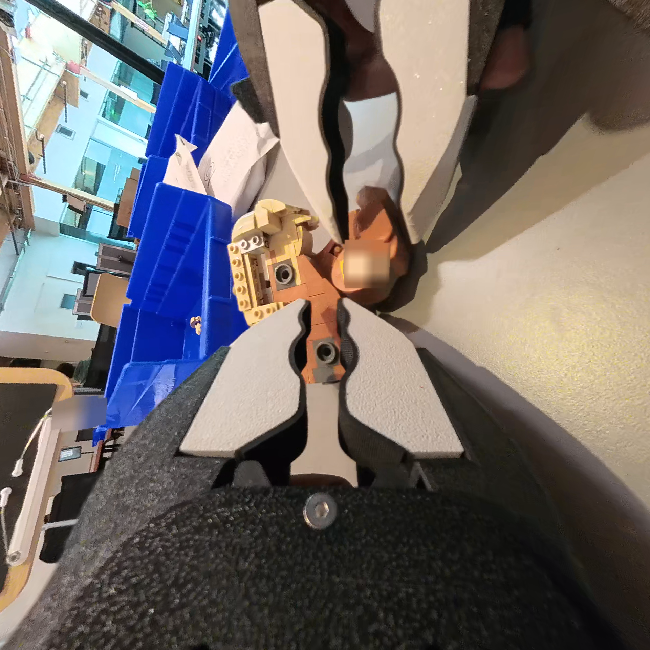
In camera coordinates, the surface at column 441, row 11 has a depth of 8.1 centimetres.
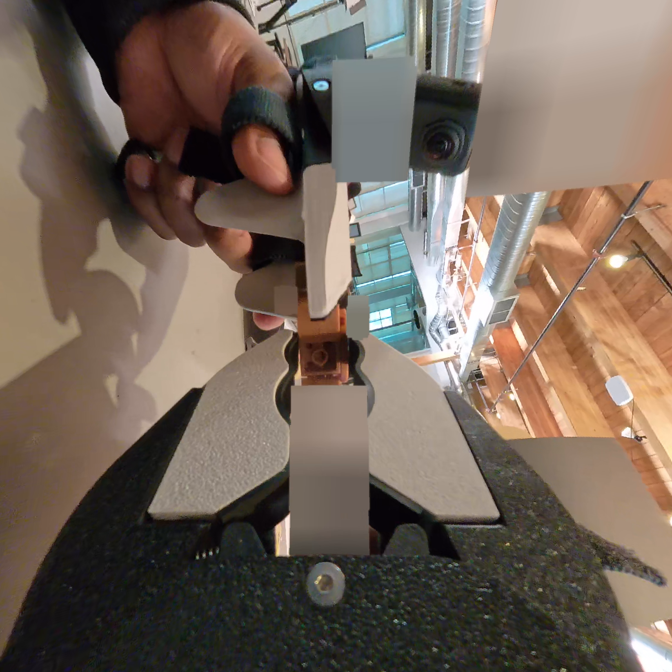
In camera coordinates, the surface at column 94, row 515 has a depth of 5.8 centimetres.
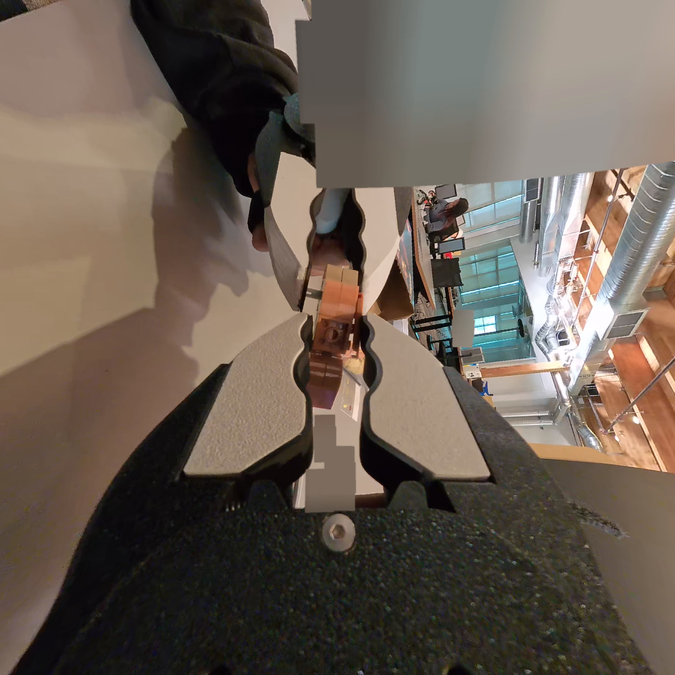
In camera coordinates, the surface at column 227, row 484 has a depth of 6.0 centimetres.
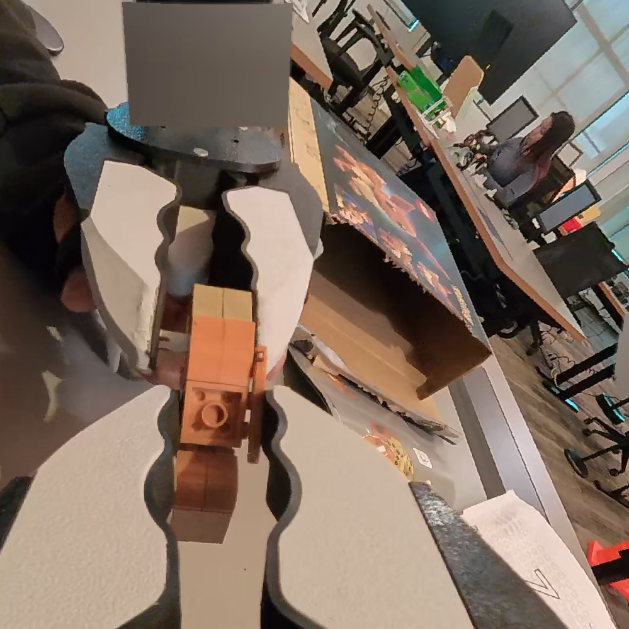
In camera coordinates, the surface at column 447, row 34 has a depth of 516.2 centimetres.
